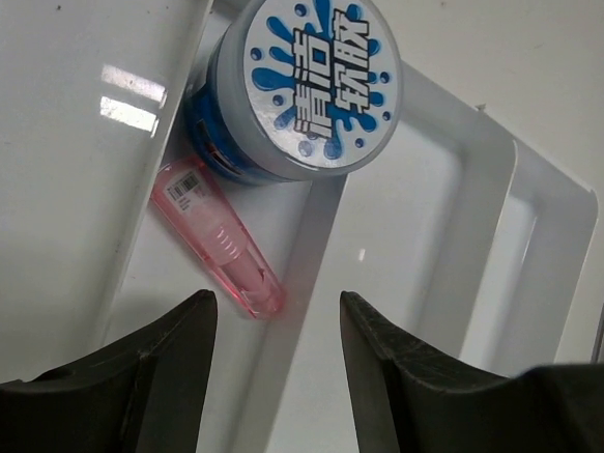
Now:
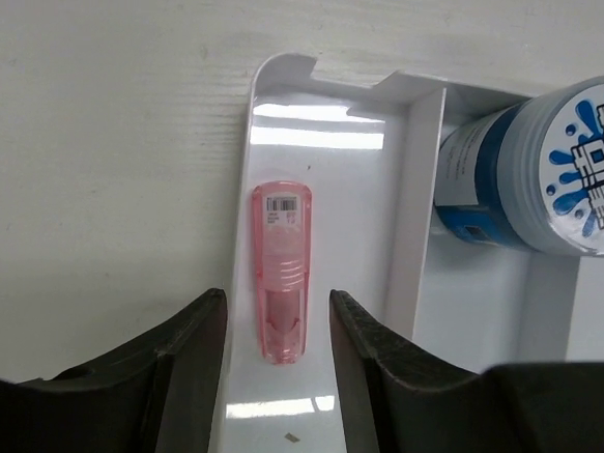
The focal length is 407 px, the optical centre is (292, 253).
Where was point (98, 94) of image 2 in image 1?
out of view
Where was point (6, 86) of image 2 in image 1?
out of view
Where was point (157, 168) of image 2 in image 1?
out of view
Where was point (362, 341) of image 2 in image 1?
on the gripper
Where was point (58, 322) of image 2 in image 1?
out of view
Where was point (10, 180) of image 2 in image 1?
out of view
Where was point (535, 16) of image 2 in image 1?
out of view
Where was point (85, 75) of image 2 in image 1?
out of view
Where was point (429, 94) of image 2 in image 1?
out of view
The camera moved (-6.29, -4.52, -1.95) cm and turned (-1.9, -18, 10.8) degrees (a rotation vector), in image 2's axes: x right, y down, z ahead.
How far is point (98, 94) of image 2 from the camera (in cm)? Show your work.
Match in image 1: out of view, so can't triangulate
Depth ~ 17.7 cm
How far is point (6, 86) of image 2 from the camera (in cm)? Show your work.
Match in image 1: out of view, so can't triangulate
Depth ~ 17.1 cm
